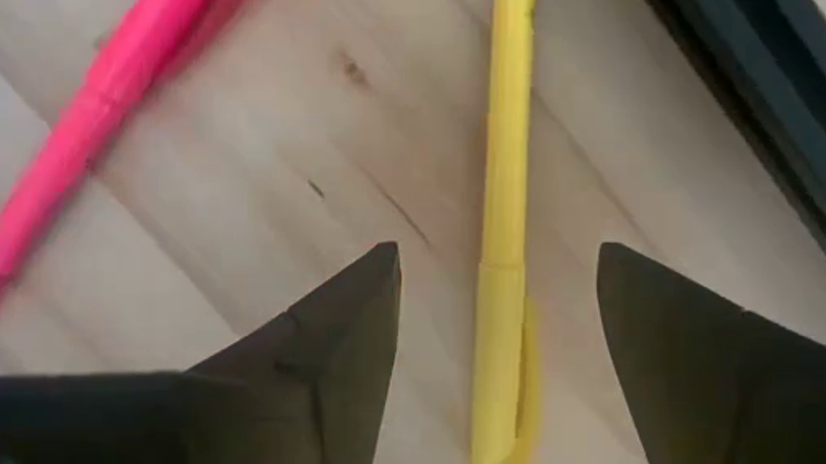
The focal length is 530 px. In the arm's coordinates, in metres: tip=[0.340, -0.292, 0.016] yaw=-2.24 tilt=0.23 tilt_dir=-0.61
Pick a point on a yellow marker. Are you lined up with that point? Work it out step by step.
Yellow marker: pixel (503, 172)
Going straight down, the gripper lands at: (496, 244)
Offset right in the picture: about 0.001 m
Offset up in the picture: about 0.018 m
Picture right, in the arm's axes = (cos(yaw), sin(yaw)) = (cos(-2.24), sin(-2.24)) = (-0.620, -0.784)
Picture up, in the arm's axes = (-sin(yaw), cos(yaw)) = (0.784, -0.620)
Move = offset right * picture right + offset up * picture up = 0.001 * (-0.620, -0.784) + 0.018 * (0.784, -0.620) = (0.013, -0.012) m
Target = tip + move = (0.340, -0.292) + (0.013, -0.012) = (0.353, -0.304) m
Length of the move = sqrt(0.013^2 + (-0.012)^2) = 0.018 m
Lined up (within 0.02 m)? 0.018 < 0.02, so yes
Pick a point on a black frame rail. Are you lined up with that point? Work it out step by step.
Black frame rail: pixel (785, 72)
Going straight down, the gripper lands at: (496, 244)
Offset right in the picture: about 0.062 m
Offset up in the picture: about 0.040 m
Picture right, in the arm's axes = (cos(yaw), sin(yaw)) = (cos(-2.24), sin(-2.24)) = (-0.620, -0.784)
Picture up, in the arm's axes = (-sin(yaw), cos(yaw)) = (0.784, -0.620)
Move = offset right * picture right + offset up * picture up = 0.062 * (-0.620, -0.784) + 0.040 * (0.784, -0.620) = (-0.007, -0.073) m
Target = tip + move = (0.340, -0.292) + (-0.007, -0.073) = (0.333, -0.365) m
Length of the move = sqrt((-0.007)^2 + (-0.073)^2) = 0.073 m
Lined up (within 0.02 m)? 0.073 >= 0.02, so no
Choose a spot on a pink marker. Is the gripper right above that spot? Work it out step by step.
Pink marker: pixel (115, 90)
Going straight down, the gripper lands at: (496, 244)
Offset right in the picture: about -0.088 m
Offset up in the picture: about 0.036 m
Picture right, in the arm's axes = (cos(yaw), sin(yaw)) = (cos(-2.24), sin(-2.24)) = (-0.620, -0.784)
Picture up, in the arm's axes = (-sin(yaw), cos(yaw)) = (0.784, -0.620)
Move = offset right * picture right + offset up * picture up = -0.088 * (-0.620, -0.784) + 0.036 * (0.784, -0.620) = (0.083, 0.047) m
Target = tip + move = (0.340, -0.292) + (0.083, 0.047) = (0.423, -0.245) m
Length of the move = sqrt(0.083^2 + 0.047^2) = 0.095 m
Lined up (within 0.02 m)? 0.095 >= 0.02, so no
